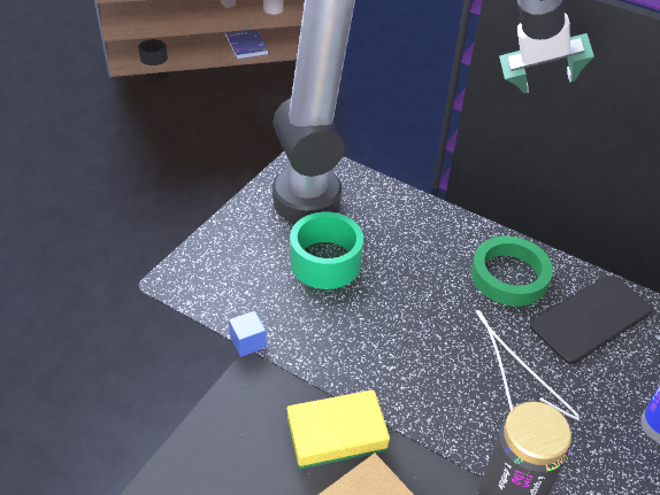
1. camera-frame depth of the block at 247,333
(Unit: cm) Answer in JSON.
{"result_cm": 91}
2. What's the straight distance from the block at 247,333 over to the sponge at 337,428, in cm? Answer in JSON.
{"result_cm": 16}
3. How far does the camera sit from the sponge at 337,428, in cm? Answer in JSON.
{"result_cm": 84}
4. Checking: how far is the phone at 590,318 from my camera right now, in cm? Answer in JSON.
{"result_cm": 98}
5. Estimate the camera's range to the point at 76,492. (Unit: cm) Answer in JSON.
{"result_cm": 171}
